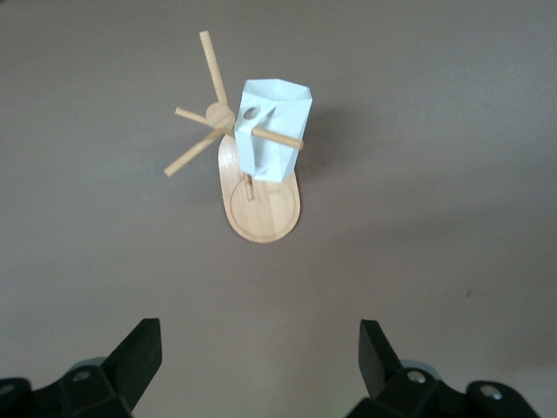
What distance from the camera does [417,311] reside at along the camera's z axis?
0.641m

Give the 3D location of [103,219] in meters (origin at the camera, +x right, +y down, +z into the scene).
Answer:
(-0.337, 0.013, 0.635)

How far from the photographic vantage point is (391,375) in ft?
0.372

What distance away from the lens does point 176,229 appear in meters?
0.634

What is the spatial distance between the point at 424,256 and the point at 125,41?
667 millimetres

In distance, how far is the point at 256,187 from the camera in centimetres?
61.1

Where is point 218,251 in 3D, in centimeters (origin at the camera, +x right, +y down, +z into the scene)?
(-11.9, 7.3, 63.7)

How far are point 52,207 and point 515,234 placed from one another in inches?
34.19

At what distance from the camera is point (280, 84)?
1.191 feet

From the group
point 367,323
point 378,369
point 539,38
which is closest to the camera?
point 378,369

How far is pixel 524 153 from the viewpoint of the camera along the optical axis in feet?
1.969

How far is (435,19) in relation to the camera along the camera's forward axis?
0.576 m

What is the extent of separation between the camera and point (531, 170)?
0.603 m

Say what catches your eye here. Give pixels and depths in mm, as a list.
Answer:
- cup (278,117): 357 mm

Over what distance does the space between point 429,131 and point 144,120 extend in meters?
0.513

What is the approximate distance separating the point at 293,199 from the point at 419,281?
0.284 metres

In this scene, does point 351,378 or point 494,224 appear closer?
point 494,224

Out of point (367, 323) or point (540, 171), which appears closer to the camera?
point (367, 323)
